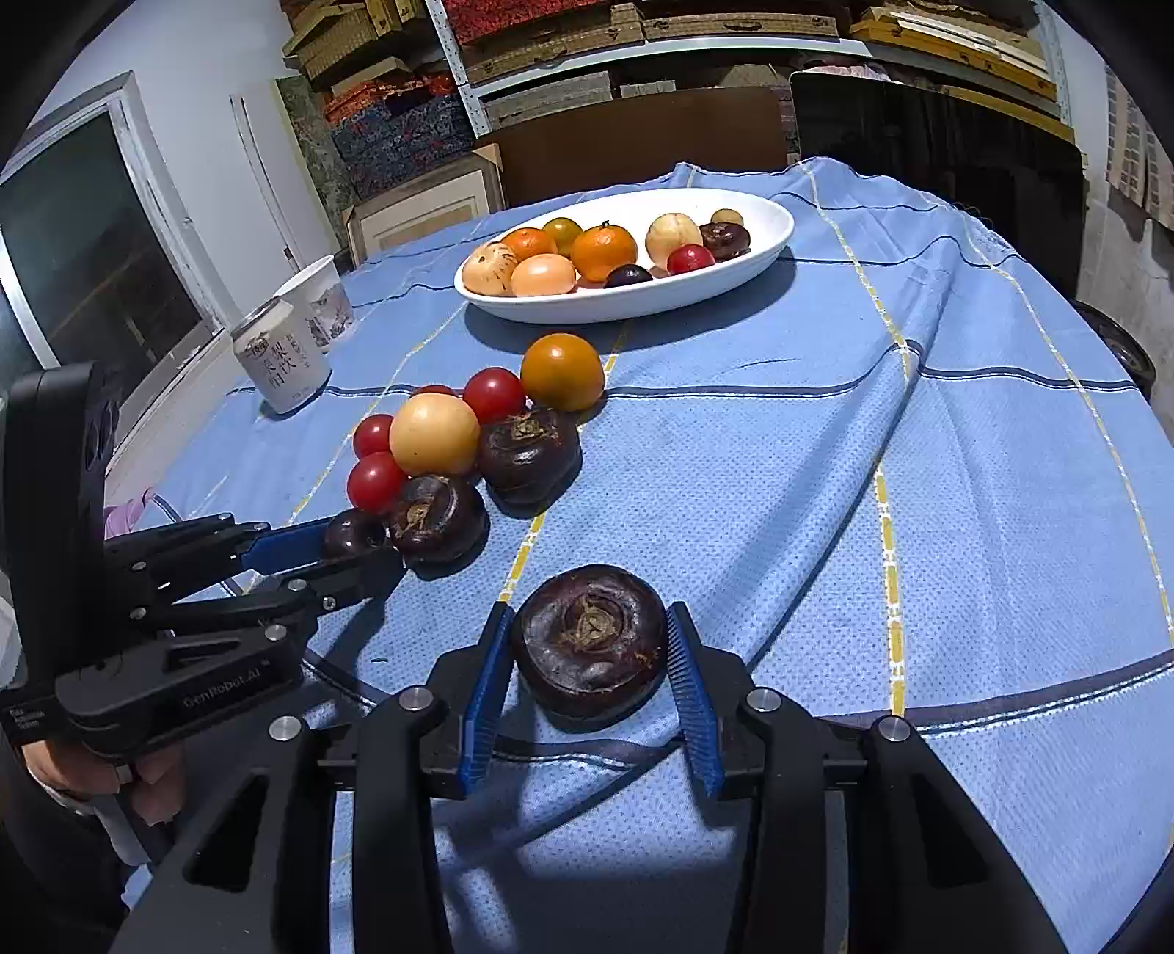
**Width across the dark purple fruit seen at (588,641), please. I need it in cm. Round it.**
4 centimetres.

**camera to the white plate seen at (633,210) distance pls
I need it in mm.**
367 millimetres.

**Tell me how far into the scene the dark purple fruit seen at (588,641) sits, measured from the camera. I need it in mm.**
109 millimetres.

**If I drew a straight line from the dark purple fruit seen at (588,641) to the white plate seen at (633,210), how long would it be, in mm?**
408 millimetres.

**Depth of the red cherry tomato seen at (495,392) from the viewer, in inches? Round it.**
8 inches.

